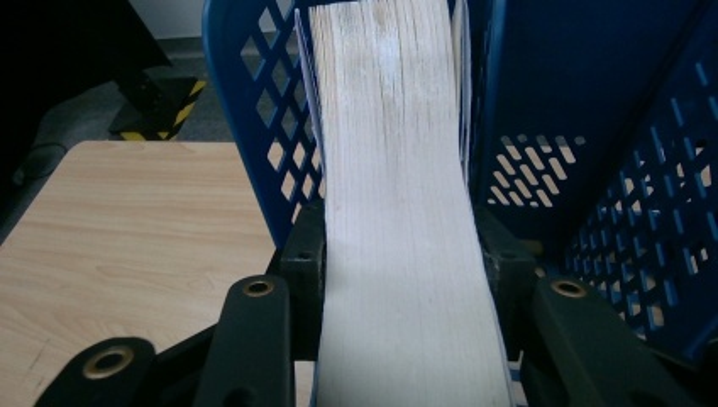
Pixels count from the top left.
Quick one: depth of the point at (385, 301)?
roughly 7.5 centimetres
Would you say the book at (398, 195) lies more than 16 centimetres from where the camera is? Return a boolean.
false
What is the depth value of the point at (585, 183)?
roughly 25.0 centimetres
Distance from camera to the point at (254, 117) minus distance to the point at (349, 358): what is it?
roughly 6.9 centimetres
From this vantage point, how far off is the point at (336, 314)?
roughly 7.4 centimetres
Work out how far the point at (358, 165) is from the camera's viewpoint.
roughly 9.2 centimetres
Report the point-to-point distance between the book at (398, 195) and the point at (336, 314).
roughly 3.1 centimetres
Estimate the distance from the camera to the point at (549, 206).
roughly 28.4 centimetres
